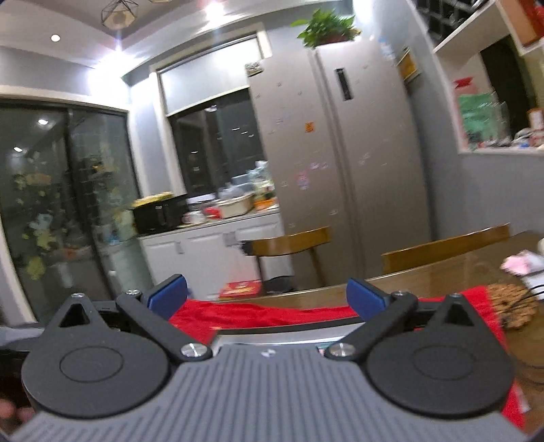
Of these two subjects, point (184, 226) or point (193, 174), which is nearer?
point (184, 226)

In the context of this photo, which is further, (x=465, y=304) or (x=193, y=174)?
(x=193, y=174)

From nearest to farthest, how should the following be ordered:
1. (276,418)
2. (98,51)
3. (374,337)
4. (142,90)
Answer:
1. (276,418)
2. (374,337)
3. (98,51)
4. (142,90)

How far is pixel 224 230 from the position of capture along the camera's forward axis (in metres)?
1.992

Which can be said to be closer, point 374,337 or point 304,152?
point 374,337

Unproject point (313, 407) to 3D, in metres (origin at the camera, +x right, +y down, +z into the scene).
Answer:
(0.008, 0.037, 0.038)

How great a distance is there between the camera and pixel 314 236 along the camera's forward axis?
1172 millimetres

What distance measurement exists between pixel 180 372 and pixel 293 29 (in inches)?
101.32

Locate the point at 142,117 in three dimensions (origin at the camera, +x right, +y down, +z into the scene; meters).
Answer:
(-1.362, -1.053, 2.336)

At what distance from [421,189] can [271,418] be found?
1614 mm

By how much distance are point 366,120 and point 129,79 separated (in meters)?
2.497

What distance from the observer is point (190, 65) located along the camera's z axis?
217.6 centimetres

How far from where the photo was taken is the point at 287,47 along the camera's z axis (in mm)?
1954

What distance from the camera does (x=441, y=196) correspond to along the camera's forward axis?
1.257m

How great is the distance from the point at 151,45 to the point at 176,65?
399 mm

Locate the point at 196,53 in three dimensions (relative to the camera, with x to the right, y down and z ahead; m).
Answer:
(-0.743, -1.641, 2.121)

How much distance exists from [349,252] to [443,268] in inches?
37.28

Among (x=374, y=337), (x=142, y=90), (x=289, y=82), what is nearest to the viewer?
(x=374, y=337)

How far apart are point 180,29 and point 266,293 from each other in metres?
2.315

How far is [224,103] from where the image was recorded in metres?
2.271

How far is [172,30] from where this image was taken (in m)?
1.736

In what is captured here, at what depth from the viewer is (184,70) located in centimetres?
219.7

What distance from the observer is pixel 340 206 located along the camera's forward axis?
1452 mm
